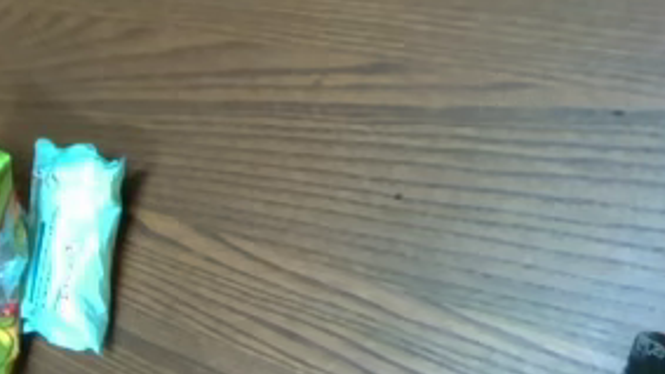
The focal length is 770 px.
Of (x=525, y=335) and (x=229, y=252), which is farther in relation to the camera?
(x=229, y=252)

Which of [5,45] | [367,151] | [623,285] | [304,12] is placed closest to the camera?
[623,285]

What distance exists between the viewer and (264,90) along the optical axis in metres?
0.464

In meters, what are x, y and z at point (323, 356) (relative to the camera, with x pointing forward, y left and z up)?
(0.418, 0.007, -0.088)

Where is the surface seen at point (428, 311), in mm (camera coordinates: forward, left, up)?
(402, -47, -61)

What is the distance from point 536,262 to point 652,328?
0.181ft

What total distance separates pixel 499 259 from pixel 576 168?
0.192ft

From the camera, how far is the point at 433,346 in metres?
0.397

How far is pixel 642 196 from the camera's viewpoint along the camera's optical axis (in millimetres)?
375

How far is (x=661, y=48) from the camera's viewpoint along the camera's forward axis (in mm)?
385

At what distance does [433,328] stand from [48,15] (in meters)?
0.365

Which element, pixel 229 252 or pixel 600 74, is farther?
pixel 229 252

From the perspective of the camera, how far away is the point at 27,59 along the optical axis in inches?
21.62

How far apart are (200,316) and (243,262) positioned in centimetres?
4.0

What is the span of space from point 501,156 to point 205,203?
17.6 centimetres

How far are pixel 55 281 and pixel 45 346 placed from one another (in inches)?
2.26

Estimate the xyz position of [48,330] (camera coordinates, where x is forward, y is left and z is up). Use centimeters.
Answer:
(46.6, 17.6, -8.8)

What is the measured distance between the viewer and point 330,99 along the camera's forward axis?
1.464 ft

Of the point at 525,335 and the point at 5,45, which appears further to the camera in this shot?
the point at 5,45

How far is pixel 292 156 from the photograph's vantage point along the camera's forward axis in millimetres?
448

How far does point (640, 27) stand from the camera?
39.0 cm

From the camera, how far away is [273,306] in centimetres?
43.4

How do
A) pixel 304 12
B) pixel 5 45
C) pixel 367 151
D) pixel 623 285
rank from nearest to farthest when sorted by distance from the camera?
pixel 623 285 < pixel 367 151 < pixel 304 12 < pixel 5 45
